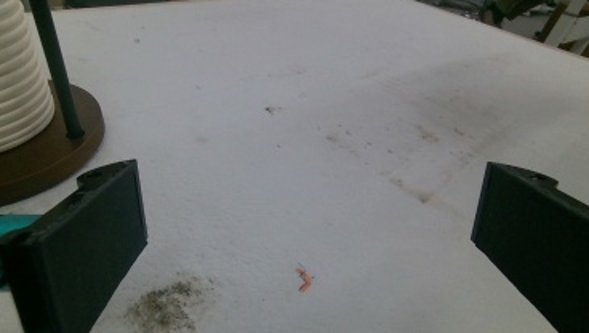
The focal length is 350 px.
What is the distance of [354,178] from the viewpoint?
0.20 m

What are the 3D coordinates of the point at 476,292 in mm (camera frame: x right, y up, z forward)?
(78, -54, 153)

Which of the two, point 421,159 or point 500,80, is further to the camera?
point 500,80

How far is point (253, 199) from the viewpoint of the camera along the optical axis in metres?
0.17

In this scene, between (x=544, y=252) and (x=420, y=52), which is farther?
(x=420, y=52)

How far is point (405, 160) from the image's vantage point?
0.734 ft

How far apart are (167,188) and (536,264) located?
5.78 inches

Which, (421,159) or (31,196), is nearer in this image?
(31,196)

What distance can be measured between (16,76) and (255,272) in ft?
0.44

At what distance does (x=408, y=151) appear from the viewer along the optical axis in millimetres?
233

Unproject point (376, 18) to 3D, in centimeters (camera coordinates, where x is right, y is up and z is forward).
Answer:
(11.6, 20.9, 49.5)

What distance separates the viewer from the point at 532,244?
0.08 m

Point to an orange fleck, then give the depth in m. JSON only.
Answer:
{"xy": [306, 279], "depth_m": 0.142}

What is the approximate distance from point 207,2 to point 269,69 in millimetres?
198

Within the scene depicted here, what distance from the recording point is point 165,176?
17.3 cm

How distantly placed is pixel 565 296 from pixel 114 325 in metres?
0.12

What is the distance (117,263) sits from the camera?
77 millimetres

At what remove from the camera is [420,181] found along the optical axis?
0.686ft
